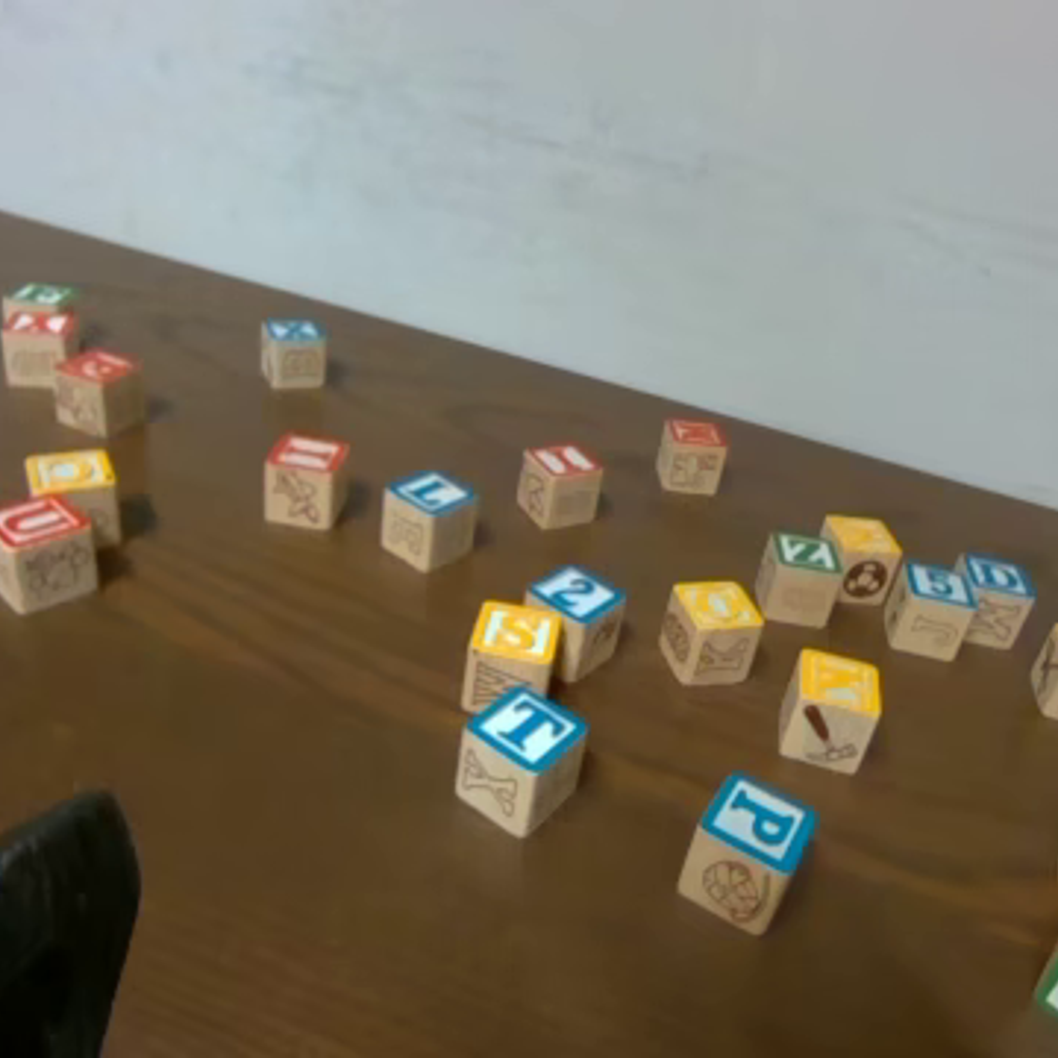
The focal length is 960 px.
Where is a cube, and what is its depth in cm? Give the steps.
Position in the image: (527, 736)
Edges: (484, 811), (554, 706)
Apparent size = sqrt((554 - 484)^2 + (811 - 706)^2) = 126 px
Actual size ≈ 4.1 cm
Depth = focal length * actual size / apparent size = 960 * 4.1 / 126 = 31.2 cm
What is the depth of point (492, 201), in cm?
60.9
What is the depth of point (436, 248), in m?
0.634
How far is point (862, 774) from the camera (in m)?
0.361
